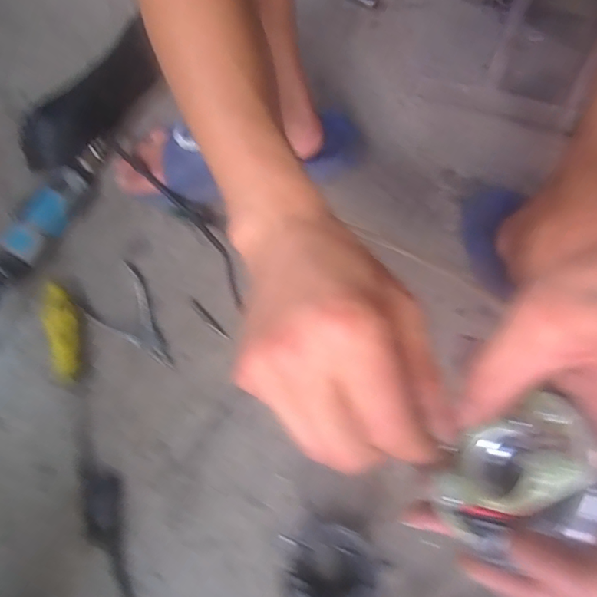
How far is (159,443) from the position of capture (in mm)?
460

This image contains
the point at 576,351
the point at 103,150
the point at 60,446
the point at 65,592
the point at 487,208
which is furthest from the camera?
the point at 103,150

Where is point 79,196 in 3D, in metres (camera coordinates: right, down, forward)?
(-0.265, -0.123, 0.570)

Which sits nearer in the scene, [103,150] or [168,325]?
[168,325]

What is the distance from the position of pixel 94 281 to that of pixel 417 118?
0.452 m

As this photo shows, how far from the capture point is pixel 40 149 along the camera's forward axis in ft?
1.865

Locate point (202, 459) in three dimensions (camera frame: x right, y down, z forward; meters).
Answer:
(-0.093, 0.155, 0.453)

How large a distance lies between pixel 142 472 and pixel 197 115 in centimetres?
33.2

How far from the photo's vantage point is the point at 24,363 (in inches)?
20.06

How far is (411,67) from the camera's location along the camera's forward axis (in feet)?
2.158

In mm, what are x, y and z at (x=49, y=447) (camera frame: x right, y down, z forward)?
(-243, 146, 460)

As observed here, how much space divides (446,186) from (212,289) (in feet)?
1.015

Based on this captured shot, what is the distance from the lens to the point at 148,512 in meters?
0.435

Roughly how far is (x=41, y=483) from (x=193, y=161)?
0.365 metres

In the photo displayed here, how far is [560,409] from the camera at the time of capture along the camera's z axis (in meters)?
0.181

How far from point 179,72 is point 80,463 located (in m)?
0.363

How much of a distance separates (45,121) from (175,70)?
13.70 inches

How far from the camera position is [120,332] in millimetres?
502

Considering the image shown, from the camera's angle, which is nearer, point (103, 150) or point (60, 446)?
point (60, 446)

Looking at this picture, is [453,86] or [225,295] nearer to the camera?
[225,295]

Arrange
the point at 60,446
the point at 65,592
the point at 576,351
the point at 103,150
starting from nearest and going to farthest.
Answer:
the point at 576,351, the point at 65,592, the point at 60,446, the point at 103,150

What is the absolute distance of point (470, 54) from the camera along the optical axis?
25.70 inches

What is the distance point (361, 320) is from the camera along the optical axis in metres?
0.183
